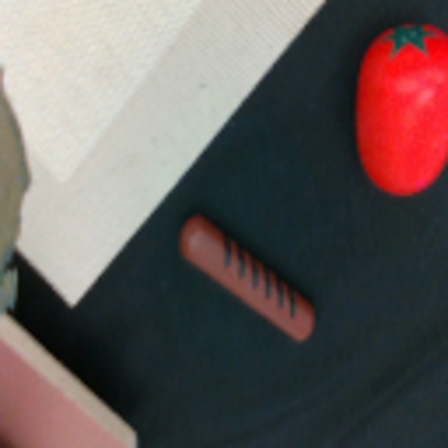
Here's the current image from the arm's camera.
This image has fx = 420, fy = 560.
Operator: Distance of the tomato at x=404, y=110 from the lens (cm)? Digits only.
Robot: 24.8
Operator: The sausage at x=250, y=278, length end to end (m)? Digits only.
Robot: 0.114
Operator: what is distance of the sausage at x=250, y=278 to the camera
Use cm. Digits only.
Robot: 29.0
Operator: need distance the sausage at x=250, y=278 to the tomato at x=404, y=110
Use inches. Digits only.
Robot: 4.8
